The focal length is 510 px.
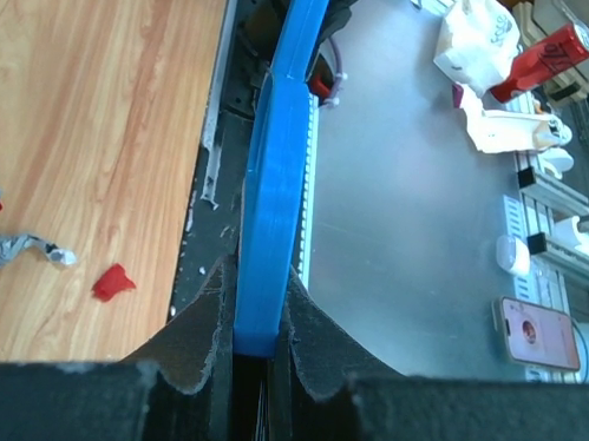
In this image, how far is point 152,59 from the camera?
1.531 ft

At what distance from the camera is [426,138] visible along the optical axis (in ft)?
2.27

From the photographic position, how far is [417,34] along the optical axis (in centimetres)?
77.0

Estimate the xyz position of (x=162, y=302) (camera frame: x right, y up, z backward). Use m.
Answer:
(-0.105, -0.065, -0.398)

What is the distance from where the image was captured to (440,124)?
0.72m

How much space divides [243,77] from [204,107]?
59 mm

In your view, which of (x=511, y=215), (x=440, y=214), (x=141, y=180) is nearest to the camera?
(x=141, y=180)

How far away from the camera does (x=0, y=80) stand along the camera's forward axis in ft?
1.23

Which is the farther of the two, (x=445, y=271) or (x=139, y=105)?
(x=445, y=271)

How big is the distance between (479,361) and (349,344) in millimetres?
573

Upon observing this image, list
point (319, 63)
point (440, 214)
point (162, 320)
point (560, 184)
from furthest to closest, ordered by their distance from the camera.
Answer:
point (560, 184), point (440, 214), point (319, 63), point (162, 320)

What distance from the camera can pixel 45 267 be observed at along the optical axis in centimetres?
35.3

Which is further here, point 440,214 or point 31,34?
point 440,214

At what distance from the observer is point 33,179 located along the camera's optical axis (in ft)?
1.20

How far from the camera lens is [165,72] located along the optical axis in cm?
47.1

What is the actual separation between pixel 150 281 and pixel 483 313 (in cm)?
42.2

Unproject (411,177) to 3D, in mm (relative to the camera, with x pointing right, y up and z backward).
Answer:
(143, 54, -643)

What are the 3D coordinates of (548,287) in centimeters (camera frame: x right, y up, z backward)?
(35.7, -9.4, -74.7)

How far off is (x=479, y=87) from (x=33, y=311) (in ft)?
2.29

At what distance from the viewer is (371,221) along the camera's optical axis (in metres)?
0.57

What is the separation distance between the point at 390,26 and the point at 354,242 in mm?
360

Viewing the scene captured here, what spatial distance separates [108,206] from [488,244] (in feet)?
1.65

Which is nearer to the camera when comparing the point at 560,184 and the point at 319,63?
the point at 319,63
